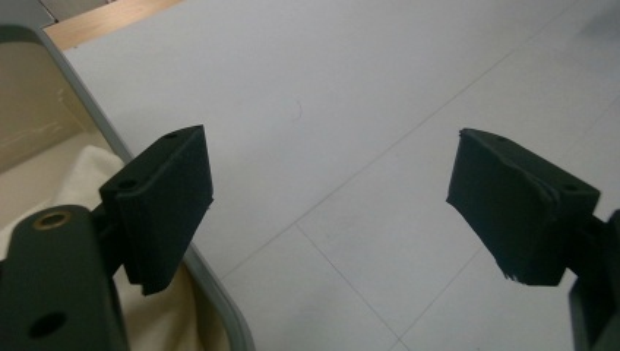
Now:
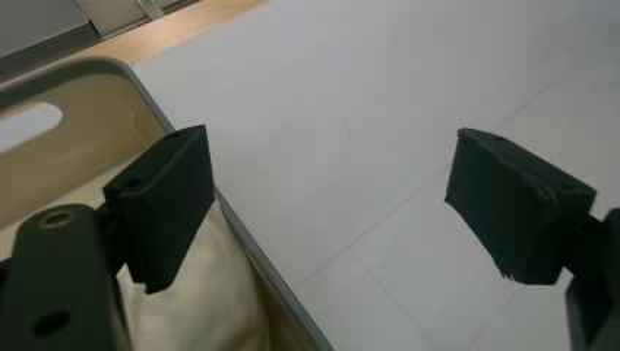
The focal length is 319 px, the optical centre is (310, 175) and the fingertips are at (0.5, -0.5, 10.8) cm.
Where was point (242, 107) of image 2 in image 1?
[189, 86]
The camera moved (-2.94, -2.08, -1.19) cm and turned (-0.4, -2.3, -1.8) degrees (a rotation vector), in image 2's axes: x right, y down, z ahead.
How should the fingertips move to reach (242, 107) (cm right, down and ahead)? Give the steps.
In image 1: (189, 86)
Lens distortion: small
Without the rotation = (189, 86) rotated by (0.4, 2.3, 1.8) degrees = (206, 81)
Disparity in x = 206 − 242 = -36 px
Pixels from centre = 206 − 310 = -104 px
Depth = (focal length × move right − pixels from centre × move ahead) / disparity = (319 × (-2.94) − (-104) × (-1.19)) / (-36) = (-937.86 − 123.76) / (-36) = -1061.62 / (-36) = 29.5 cm
Right of the camera = (x − centre x) × depth / focal length = (242 − 310) × 29.5 / 319 = -6.3 cm
Down from the camera = (y − centre y) × depth / focal length = (107 − 175) × 29.5 / 319 = -6.3 cm
Offset = (right, down, depth) − fingertips = (-6.3, -6.3, 29.5) − (0.5, -0.5, 10.8) = (-6.8, -5.8, 18.7) cm
Is that point where the fingertips would close? no
